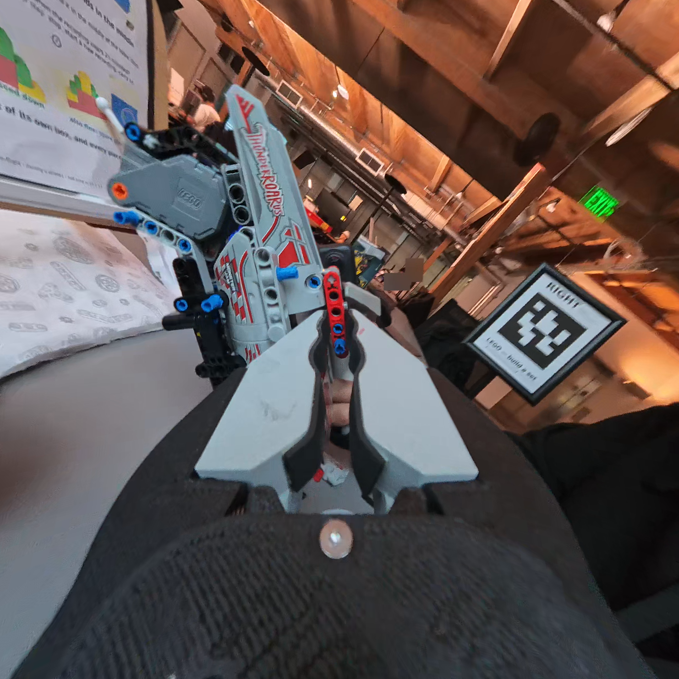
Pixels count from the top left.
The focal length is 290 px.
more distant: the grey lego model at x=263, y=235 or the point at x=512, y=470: the grey lego model at x=263, y=235
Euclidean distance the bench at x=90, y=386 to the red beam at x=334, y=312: 18.4 cm
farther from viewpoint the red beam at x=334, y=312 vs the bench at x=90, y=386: the bench
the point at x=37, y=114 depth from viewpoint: 20.3 cm
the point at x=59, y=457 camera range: 15.4 cm
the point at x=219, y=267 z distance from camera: 13.6 cm
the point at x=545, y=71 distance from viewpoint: 300.6 cm
